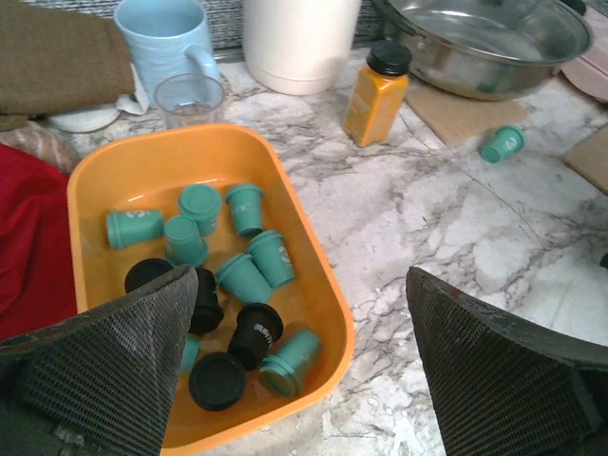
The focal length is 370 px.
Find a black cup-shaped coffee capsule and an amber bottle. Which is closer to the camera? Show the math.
Black cup-shaped coffee capsule: pixel (258, 330), depth ≈ 26.2 cm
Amber bottle: pixel (383, 81), depth ≈ 36.3 cm
Depths: 26.2 < 36.3
Closer: black cup-shaped coffee capsule
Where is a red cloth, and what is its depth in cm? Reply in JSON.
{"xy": [36, 280], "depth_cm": 29.2}
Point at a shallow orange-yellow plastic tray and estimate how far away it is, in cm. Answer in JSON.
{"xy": [136, 173], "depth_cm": 32.9}
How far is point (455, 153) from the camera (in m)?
0.45
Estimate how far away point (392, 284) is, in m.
0.34
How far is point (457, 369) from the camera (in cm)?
9.8
